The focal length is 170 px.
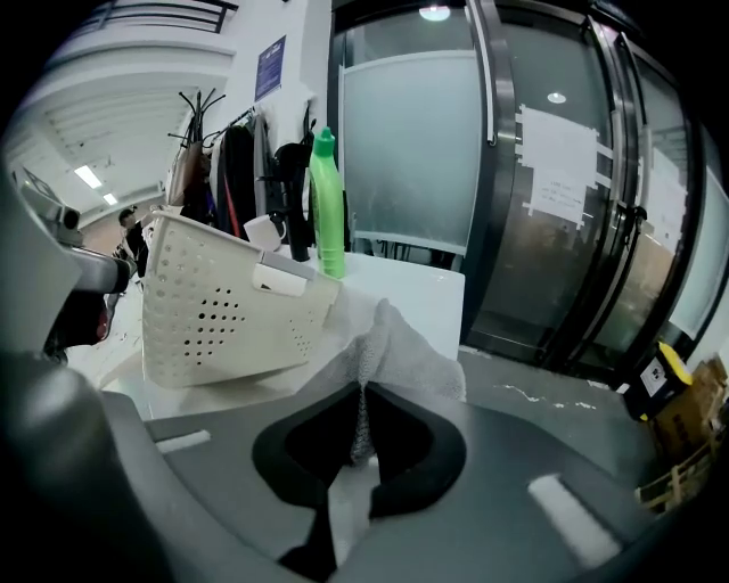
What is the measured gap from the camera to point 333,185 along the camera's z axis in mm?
227

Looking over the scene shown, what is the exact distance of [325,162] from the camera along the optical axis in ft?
0.73

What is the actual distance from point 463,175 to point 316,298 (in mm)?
1065

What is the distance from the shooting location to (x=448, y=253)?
1.06 meters

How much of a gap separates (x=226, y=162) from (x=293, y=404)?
1.09m

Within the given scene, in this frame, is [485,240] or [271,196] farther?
[485,240]

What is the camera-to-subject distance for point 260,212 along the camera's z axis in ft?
2.27

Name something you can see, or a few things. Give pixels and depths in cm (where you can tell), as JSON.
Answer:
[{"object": "grey towel", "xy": [399, 349]}, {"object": "green detergent bottle", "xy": [326, 205], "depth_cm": 23.4}]

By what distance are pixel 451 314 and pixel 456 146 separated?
1.05 m

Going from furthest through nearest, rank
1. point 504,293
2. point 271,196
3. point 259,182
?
point 504,293 → point 259,182 → point 271,196

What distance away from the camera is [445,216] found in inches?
36.03

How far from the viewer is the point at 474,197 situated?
2.579ft

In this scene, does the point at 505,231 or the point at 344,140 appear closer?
the point at 505,231

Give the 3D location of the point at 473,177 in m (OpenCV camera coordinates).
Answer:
(0.595, -0.649, 0.740)

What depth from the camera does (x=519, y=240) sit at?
0.73 m

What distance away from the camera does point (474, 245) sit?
82.8 centimetres

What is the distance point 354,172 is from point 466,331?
1.36m

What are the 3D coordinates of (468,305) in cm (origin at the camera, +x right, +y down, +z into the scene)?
(67.3, 6.5, 101.4)
